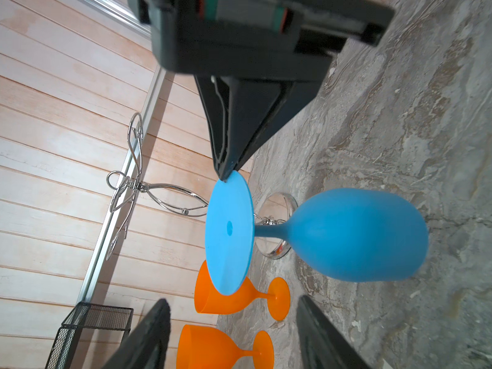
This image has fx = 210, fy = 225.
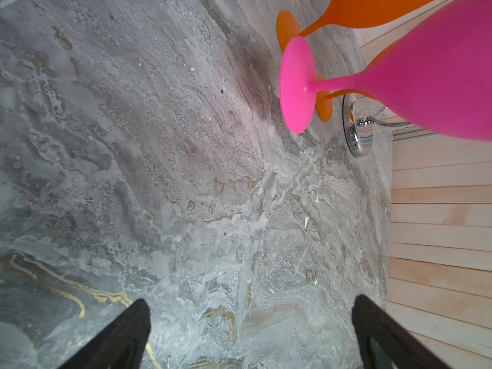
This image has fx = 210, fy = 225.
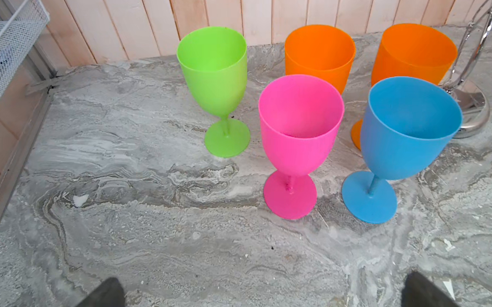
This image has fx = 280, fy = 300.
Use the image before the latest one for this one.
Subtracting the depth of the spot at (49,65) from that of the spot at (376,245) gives 44.2 centimetres.
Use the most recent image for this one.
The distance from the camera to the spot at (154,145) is 46.9 centimetres.
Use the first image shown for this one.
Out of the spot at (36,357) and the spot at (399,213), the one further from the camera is the spot at (36,357).
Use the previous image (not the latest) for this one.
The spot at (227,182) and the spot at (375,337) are 16.1 centimetres apart.
